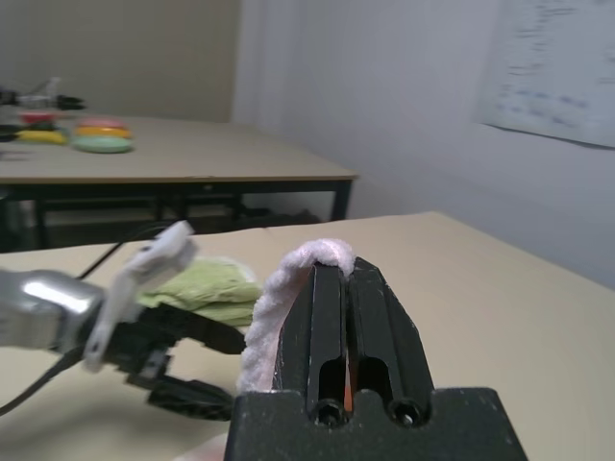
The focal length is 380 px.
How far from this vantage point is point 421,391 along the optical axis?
7.3 centimetres

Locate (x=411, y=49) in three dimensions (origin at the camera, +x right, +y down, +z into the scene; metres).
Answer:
(0.429, -0.696, 1.446)

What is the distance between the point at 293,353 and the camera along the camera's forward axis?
8.4 cm

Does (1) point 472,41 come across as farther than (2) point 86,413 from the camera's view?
Yes

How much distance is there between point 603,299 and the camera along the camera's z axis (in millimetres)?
740

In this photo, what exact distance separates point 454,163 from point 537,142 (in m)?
0.291

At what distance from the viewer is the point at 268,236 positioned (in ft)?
2.535

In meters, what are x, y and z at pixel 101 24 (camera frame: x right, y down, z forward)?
(-0.918, -0.945, 1.720)

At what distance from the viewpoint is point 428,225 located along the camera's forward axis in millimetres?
1006

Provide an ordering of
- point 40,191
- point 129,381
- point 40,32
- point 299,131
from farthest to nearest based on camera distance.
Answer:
point 299,131
point 40,32
point 40,191
point 129,381

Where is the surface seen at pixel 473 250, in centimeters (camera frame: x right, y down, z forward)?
(40.8, 4.9, 88.7)

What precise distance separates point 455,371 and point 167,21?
2021 millimetres

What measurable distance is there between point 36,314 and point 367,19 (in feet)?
5.631

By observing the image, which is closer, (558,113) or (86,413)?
(86,413)

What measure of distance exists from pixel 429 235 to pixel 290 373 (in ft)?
2.994

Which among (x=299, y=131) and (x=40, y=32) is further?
(x=299, y=131)

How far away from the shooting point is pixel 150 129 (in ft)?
5.410

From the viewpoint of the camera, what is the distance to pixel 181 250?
27.8 centimetres

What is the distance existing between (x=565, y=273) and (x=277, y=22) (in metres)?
1.927

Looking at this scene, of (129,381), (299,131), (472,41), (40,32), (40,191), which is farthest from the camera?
(299,131)

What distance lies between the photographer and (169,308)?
32.5 cm

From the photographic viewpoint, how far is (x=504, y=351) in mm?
533

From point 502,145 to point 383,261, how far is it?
746 mm
